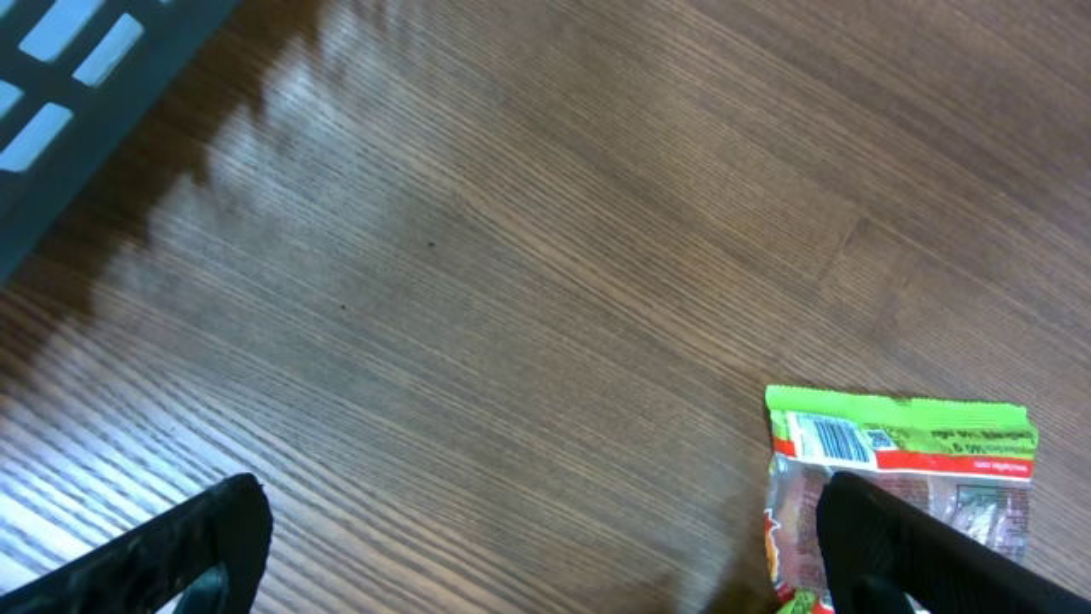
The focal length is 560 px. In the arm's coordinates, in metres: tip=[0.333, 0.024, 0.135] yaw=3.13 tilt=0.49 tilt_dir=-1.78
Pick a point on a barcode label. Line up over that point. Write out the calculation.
Barcode label: pixel (827, 437)
Going straight down, the gripper lands at: (508, 394)
Gap right in the image: about 0.148 m
Gap up in the image: about -0.020 m
Image right, in the arm's axes = (cos(yaw), sin(yaw)) = (cos(3.13), sin(3.13)) = (-1.000, 0.012)
Image up, in the arm's axes = (-sin(yaw), cos(yaw)) = (-0.012, -1.000)
Move = gap right * image right + gap up * image up = 0.148 * (-1.000, 0.012) + (-0.020) * (-0.012, -1.000) = (-0.148, 0.022) m
Goal = tip + move = (0.333, 0.024) + (-0.148, 0.022) = (0.185, 0.046) m
Distance to move = sqrt((-0.148)^2 + 0.022^2) = 0.150 m
Lined up already (within 0.02 m)? 0.150 >= 0.02, so no
